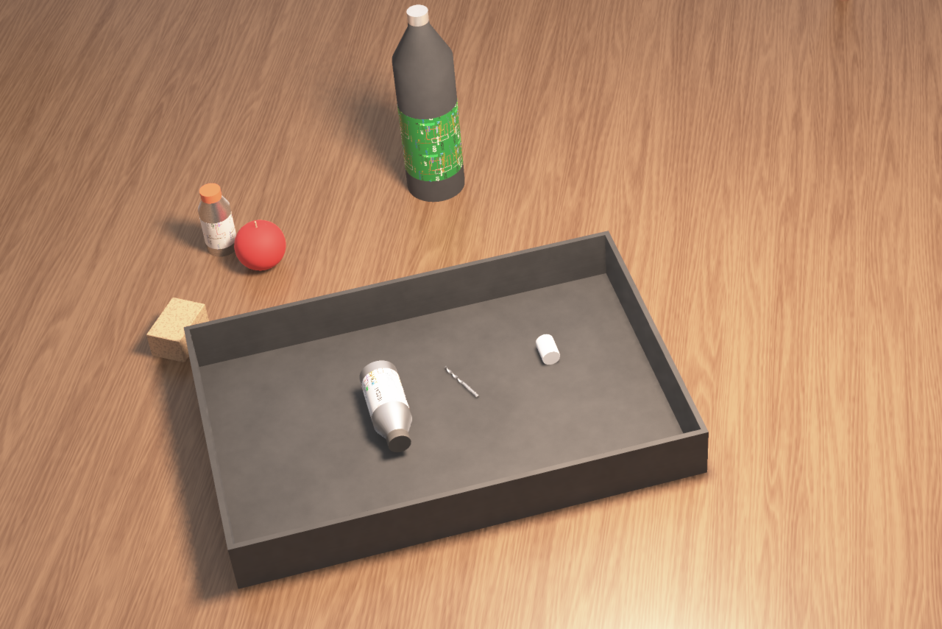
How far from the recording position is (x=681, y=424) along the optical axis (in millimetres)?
2210

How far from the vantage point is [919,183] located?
2.538 metres

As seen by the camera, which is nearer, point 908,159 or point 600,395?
point 600,395

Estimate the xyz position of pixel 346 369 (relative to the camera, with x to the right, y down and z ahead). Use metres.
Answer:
(-0.170, 0.075, 2.338)

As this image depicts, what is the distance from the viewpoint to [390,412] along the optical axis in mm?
2206

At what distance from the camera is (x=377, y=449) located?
222.7 cm

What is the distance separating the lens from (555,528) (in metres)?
2.115

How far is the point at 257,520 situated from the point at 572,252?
586mm

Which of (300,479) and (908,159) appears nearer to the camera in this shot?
(300,479)

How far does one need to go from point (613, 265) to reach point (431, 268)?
10.69 inches

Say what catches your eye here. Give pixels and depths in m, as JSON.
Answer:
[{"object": "box", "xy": [172, 328], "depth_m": 2.365}, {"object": "bottle", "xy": [216, 221], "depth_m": 2.486}]

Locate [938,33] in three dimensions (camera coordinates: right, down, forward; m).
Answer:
(0.764, -0.458, 2.808)

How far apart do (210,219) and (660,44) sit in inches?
32.93

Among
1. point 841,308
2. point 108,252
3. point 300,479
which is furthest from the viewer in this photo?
point 108,252

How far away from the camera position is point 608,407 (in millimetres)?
2252

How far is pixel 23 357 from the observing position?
2.405m

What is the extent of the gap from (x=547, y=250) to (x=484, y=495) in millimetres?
439

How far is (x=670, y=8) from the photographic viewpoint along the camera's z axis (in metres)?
2.915
